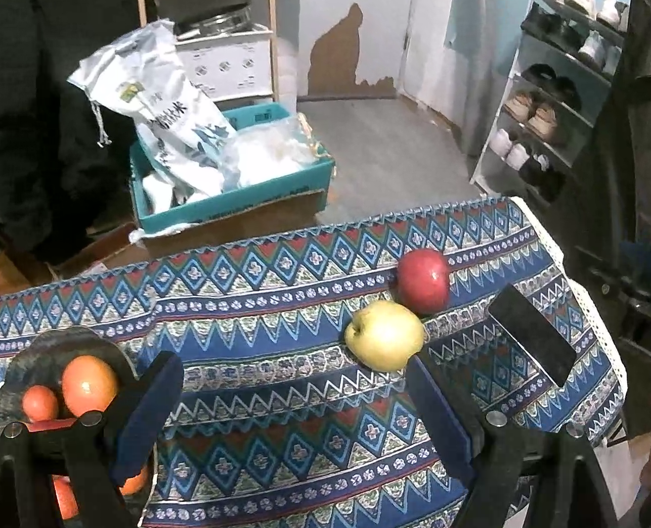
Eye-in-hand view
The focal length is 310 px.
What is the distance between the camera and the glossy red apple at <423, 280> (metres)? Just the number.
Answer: 0.317
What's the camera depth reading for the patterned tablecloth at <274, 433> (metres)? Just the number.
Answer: 0.248
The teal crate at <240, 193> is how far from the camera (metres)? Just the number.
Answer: 0.472
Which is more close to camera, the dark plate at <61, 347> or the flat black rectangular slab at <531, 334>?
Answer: dark plate
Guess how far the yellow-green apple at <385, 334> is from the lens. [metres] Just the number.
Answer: 0.276
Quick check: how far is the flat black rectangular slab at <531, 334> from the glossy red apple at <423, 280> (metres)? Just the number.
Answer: 0.190
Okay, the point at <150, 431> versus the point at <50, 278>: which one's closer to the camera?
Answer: point at <150, 431>
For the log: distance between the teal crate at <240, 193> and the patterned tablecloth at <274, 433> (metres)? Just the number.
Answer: 0.360
